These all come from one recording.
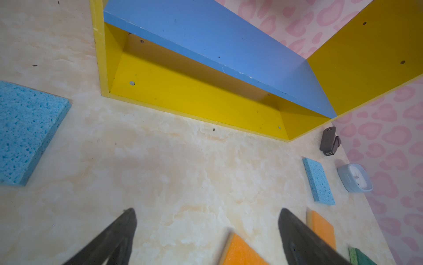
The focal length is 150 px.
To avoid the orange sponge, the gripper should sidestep left.
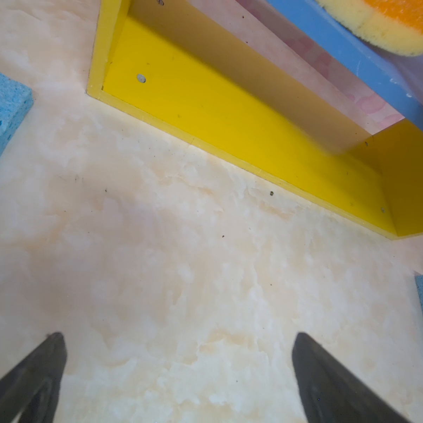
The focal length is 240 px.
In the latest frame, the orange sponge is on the right.
